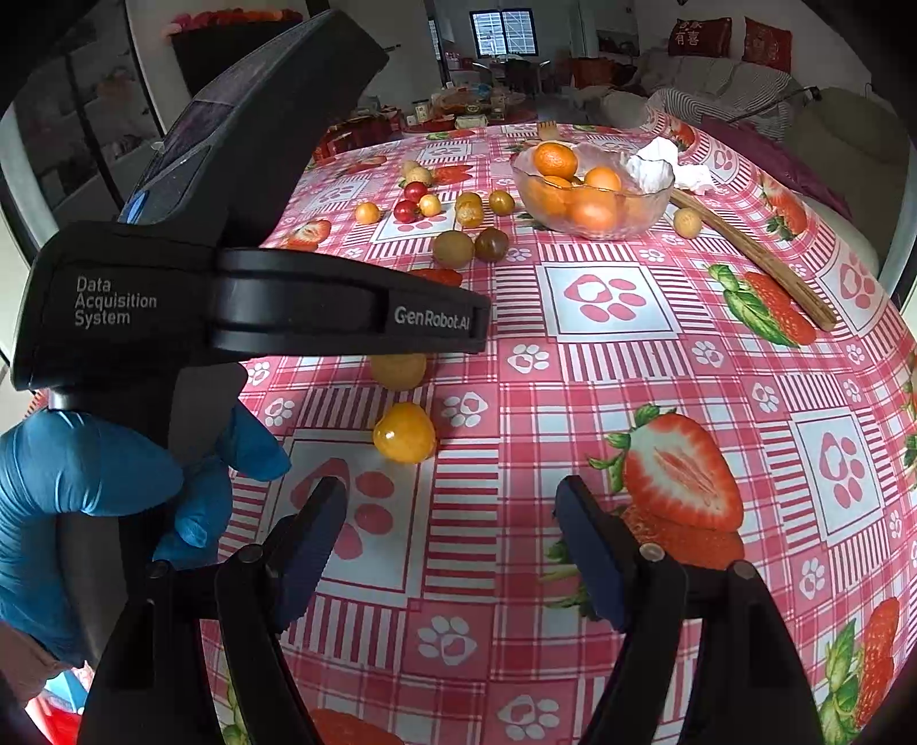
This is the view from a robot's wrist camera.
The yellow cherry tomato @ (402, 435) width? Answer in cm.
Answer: 2.3 centimeters
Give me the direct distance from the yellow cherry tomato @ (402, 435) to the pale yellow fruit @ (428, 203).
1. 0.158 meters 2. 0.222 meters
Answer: 2
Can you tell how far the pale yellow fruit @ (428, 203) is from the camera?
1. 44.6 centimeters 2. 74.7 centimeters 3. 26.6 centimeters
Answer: 3
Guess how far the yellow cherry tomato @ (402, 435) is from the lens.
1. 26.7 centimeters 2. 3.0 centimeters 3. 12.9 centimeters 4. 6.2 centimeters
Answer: 3
